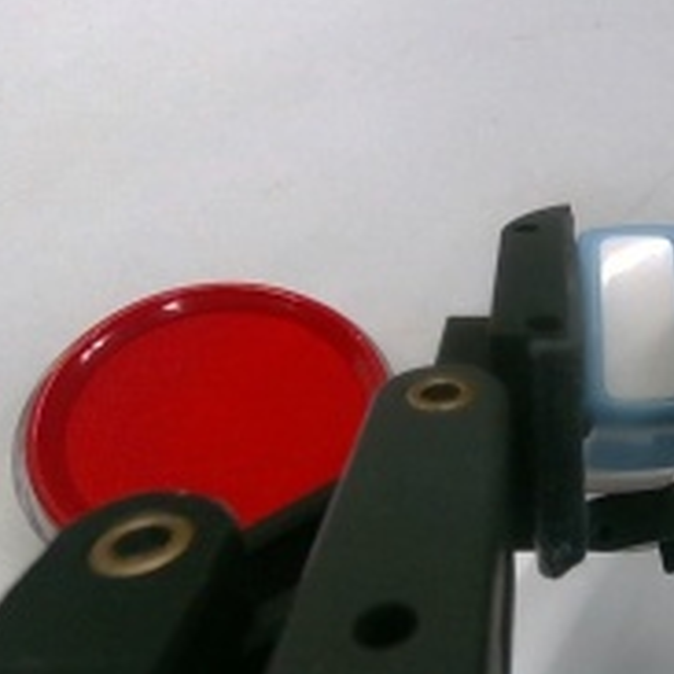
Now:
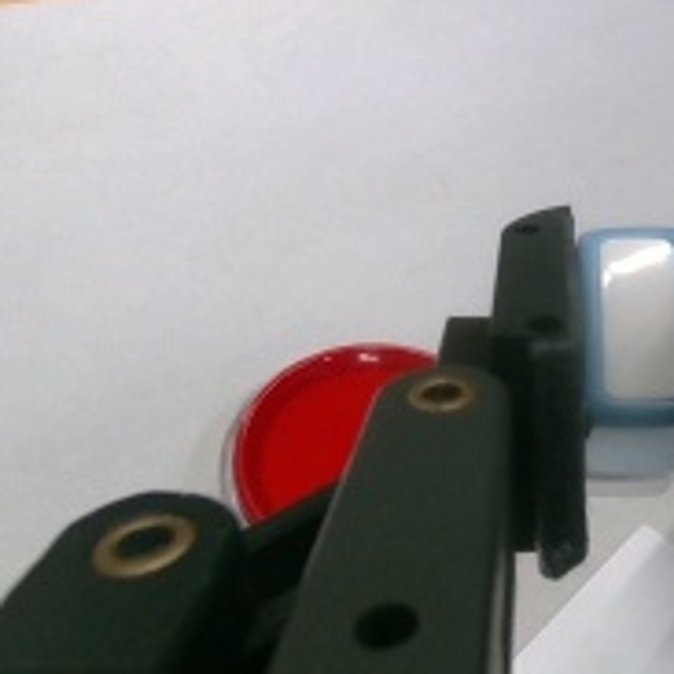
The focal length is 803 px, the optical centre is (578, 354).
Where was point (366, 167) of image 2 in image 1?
[212, 72]
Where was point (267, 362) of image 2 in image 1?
[87, 316]
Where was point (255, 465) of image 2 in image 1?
[55, 444]
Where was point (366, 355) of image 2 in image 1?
[199, 297]
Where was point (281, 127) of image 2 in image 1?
[108, 33]
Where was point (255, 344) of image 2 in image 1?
[74, 295]
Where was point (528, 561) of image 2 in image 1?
hidden
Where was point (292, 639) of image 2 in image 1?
on the gripper
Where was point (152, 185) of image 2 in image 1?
out of view
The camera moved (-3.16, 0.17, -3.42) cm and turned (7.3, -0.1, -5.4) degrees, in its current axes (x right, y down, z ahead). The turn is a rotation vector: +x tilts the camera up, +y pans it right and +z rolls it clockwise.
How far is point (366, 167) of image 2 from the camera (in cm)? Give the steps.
Match in image 1: (212, 72)
Lens distortion: small
Corrected for the turn = (212, 72) rotated by (-7.3, 0.1, 5.4) degrees = (250, 151)
Disparity in x = 250 - 366 = -116 px
Pixels from centre = 250 - 578 = -328 px
Depth = (focal length · move right - pixels from centre · move ahead) / disparity = (803 · (-3.16) - (-328) · (-3.42)) / (-116) = (-2537.48 - 1121.76) / (-116) = -3659.24 / (-116) = 31.5 cm
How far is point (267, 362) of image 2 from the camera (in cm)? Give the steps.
Match in image 1: (87, 316)
Lens distortion: small
Corrected for the turn = (87, 316) rotated by (-7.3, 0.1, 5.4) degrees = (91, 372)
Disparity in x = 91 - 267 = -176 px
Pixels from centre = 91 - 578 = -487 px
Depth = (focal length · move right - pixels from centre · move ahead) / disparity = (803 · (-3.16) - (-487) · (-3.42)) / (-176) = (-2537.48 - 1665.54) / (-176) = -4203.02 / (-176) = 23.9 cm
